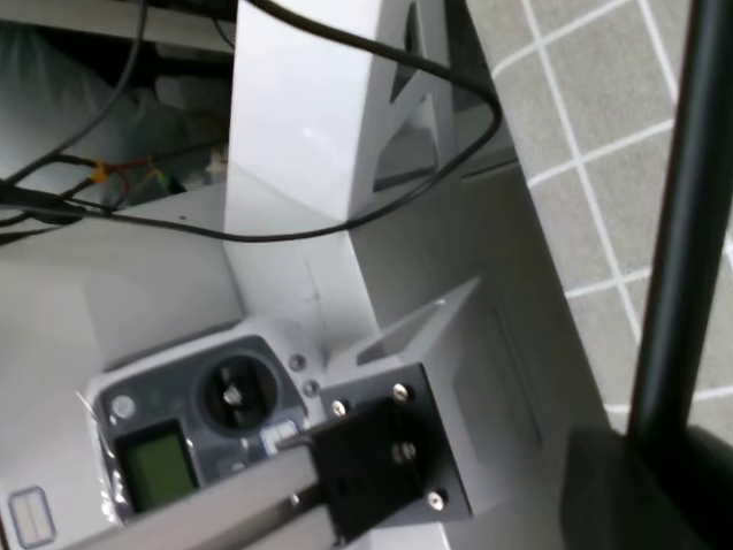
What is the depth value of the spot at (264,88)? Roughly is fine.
around 17 in
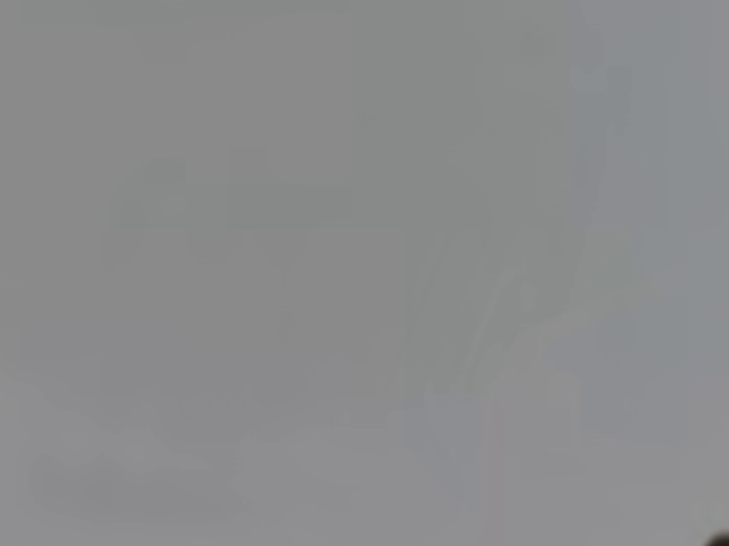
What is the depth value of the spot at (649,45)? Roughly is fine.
around 17 in
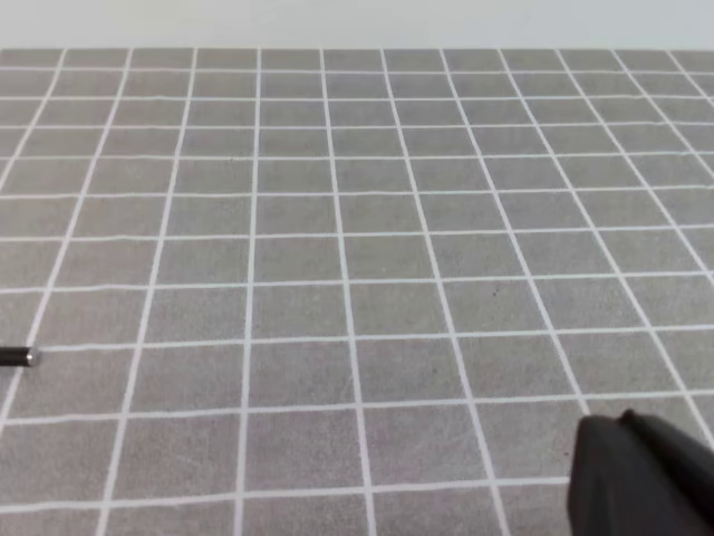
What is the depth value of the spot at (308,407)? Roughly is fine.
around 10 in
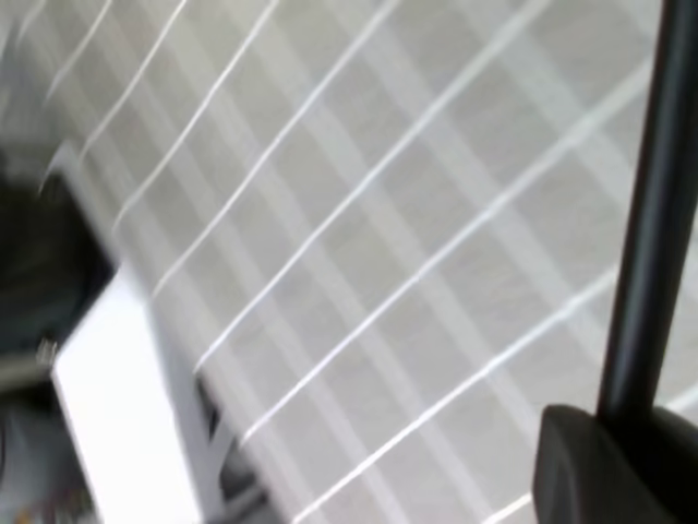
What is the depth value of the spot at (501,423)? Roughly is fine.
around 10 in
